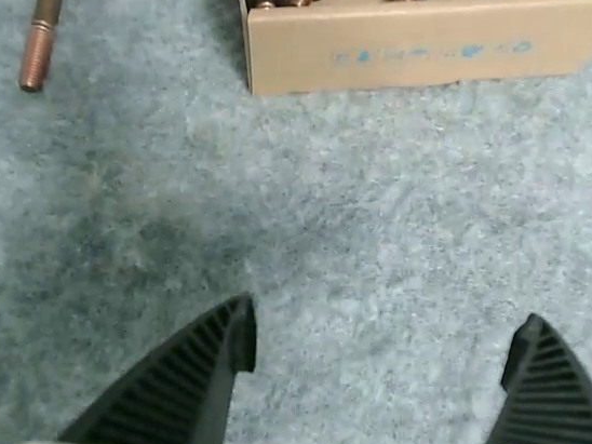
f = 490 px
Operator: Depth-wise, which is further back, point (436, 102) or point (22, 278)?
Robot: point (436, 102)
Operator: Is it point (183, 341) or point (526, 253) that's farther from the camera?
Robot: point (526, 253)
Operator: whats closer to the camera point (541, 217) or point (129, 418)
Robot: point (129, 418)
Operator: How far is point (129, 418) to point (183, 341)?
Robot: 23 mm
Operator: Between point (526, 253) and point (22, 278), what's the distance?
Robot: 199 mm
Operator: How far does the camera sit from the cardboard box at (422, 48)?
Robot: 193 mm
